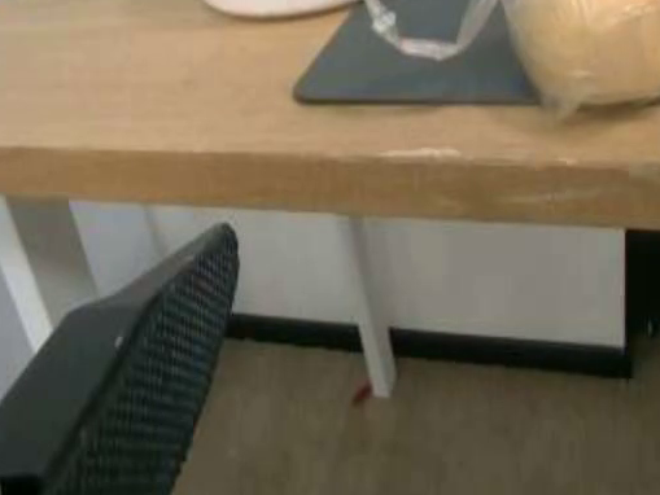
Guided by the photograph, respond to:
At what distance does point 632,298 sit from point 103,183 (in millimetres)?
921

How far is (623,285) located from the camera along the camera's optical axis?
0.946 metres

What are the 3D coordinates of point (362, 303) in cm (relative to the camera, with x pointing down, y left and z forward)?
(7.1, -5.9, 108.6)

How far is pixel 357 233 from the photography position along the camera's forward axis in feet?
3.482

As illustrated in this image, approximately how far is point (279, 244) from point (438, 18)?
2.916 ft

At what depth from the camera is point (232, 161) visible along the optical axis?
0.944 feet

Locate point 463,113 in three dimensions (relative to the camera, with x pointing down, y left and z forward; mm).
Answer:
(-43, -57, 260)

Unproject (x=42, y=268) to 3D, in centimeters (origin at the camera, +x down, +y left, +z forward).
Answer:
(1.0, 20.4, 49.8)

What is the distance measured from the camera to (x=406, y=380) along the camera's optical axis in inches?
44.75

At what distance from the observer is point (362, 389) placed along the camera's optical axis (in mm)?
1152

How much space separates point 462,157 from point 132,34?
273mm

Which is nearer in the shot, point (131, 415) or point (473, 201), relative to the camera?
point (131, 415)

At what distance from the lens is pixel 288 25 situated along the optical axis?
377 mm

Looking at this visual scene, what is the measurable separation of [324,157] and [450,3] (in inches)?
5.10

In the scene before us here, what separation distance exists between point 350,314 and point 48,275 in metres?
0.747

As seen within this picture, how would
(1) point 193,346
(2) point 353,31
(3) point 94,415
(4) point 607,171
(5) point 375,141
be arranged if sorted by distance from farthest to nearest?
(2) point 353,31 > (5) point 375,141 > (4) point 607,171 > (1) point 193,346 > (3) point 94,415

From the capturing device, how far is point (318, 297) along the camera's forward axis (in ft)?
4.015

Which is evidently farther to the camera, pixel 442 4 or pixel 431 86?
pixel 442 4

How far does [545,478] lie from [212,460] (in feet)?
1.833

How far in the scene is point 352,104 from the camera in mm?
289

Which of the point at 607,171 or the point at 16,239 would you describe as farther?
the point at 16,239

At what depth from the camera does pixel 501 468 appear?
3.169 ft

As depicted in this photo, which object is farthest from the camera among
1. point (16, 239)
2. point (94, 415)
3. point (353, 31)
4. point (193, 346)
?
point (16, 239)
